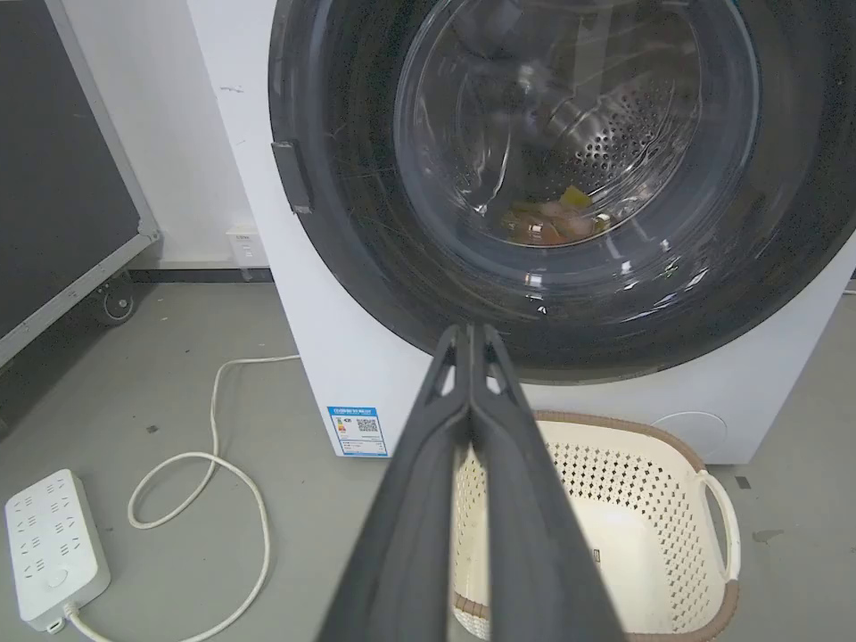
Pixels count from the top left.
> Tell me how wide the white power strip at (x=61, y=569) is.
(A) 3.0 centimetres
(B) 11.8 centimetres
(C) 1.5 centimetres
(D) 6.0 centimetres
B
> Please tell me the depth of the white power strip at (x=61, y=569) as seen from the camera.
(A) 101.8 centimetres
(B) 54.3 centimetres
B
